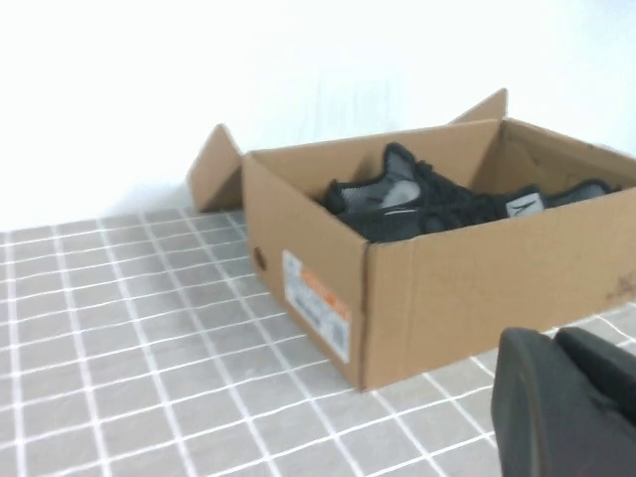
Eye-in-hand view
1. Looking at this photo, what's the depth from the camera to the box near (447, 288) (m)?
It's 0.423 m away.
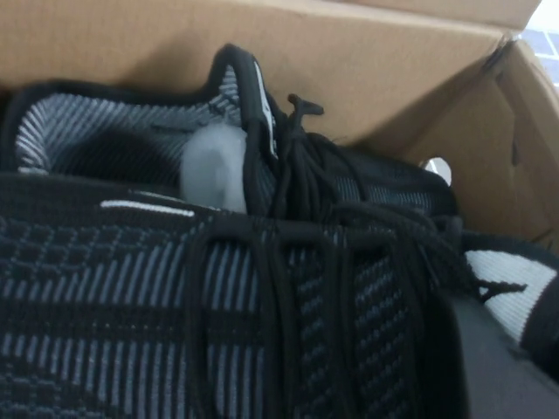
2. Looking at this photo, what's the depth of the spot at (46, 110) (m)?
It's 0.213 m away.
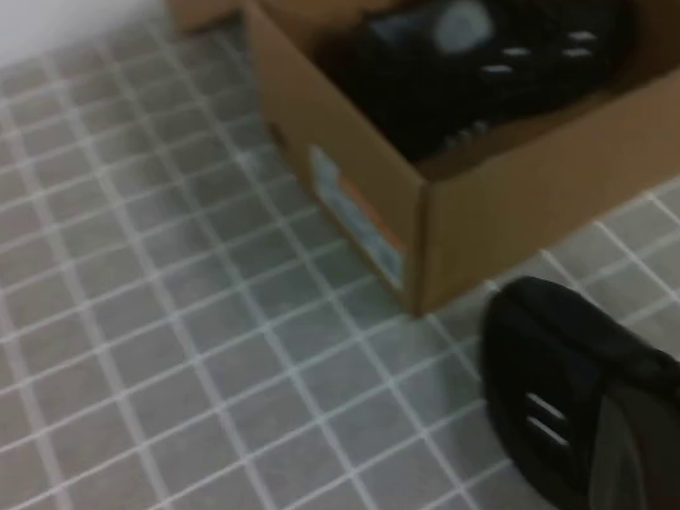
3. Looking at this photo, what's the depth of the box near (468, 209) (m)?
It's 0.413 m away.
